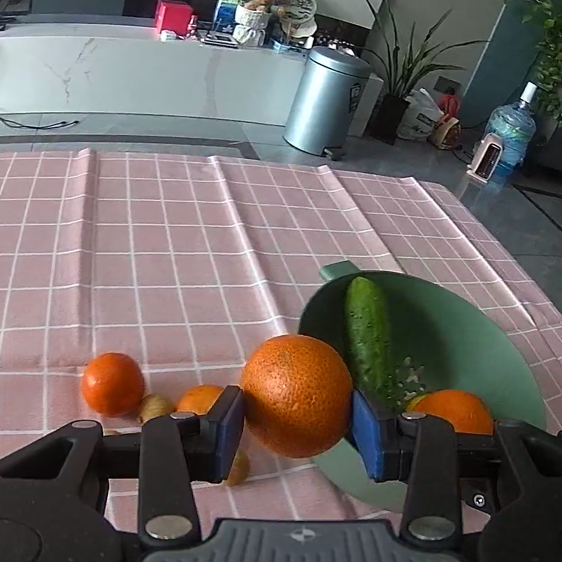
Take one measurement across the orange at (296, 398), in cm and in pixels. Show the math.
Physical size: about 4.3 cm
Opposite edges: (296, 334), (296, 457)
Size in pixels = 457 - 334 = 123 px
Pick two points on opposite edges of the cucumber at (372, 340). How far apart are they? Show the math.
Physical size: about 3.0 cm
Opposite edges: (348, 343), (390, 339)
Size in pixels = sqrt((390 - 348)^2 + (343 - 339)^2) = 42 px
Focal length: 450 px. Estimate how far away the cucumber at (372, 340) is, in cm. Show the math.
Depth = focal length * physical size / size in pixels = 450 * 3.0 / 42 = 32.1 cm
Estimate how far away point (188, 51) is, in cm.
145.6
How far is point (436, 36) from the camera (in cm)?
200.9
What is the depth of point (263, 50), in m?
1.622
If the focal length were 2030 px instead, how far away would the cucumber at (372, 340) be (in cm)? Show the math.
Depth = focal length * physical size / size in pixels = 2030 * 3.0 / 42 = 145.0 cm
